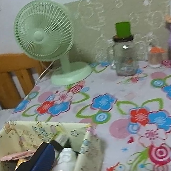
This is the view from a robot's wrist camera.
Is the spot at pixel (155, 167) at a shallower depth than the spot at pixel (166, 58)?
Yes.
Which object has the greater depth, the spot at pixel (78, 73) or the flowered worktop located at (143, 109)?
The more distant is the spot at pixel (78, 73).
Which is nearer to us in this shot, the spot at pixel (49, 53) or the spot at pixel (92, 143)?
The spot at pixel (92, 143) is closer.
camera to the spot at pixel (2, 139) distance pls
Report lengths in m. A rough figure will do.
It's roughly 0.30 metres from the lens.
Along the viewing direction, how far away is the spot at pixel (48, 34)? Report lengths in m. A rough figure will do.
The depth is 0.49 metres.
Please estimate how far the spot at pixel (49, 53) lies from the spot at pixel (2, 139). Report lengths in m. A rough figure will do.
~0.33 metres
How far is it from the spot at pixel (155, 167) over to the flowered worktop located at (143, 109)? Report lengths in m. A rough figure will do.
Straight line: 0.18 metres.
